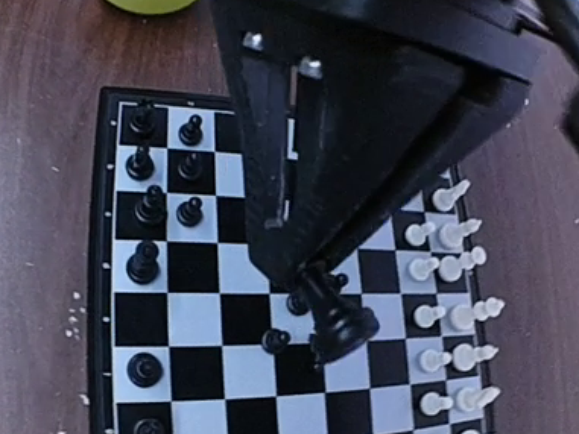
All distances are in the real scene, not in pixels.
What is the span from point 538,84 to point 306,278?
51.3 cm

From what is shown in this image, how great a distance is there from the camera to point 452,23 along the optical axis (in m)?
0.084

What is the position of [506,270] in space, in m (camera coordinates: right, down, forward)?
(0.188, 0.044, 0.418)

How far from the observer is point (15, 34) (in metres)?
0.331

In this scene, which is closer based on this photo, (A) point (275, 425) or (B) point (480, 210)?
(A) point (275, 425)

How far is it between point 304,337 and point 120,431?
125 mm

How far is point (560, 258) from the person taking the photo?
451 mm

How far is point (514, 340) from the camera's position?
39.5cm

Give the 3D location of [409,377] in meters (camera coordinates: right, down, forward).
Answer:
(0.082, 0.107, 0.330)

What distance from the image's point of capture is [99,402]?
257mm

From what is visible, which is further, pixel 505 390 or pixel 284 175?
pixel 505 390

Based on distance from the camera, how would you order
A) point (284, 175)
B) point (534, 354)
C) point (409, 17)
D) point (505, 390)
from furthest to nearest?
point (534, 354), point (505, 390), point (284, 175), point (409, 17)

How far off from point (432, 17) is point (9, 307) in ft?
0.922

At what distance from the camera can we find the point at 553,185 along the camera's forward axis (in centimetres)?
48.2

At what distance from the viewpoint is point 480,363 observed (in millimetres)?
356

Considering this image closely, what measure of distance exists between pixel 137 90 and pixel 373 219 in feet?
0.816

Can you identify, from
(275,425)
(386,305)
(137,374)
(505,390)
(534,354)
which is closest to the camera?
(137,374)

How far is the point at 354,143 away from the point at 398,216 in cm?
28.0

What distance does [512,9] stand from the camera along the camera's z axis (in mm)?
93

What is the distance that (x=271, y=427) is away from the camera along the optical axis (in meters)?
0.286

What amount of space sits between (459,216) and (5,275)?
32.9cm

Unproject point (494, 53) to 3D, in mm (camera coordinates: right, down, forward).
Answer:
(42, -34, 97)

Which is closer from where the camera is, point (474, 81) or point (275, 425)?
point (474, 81)
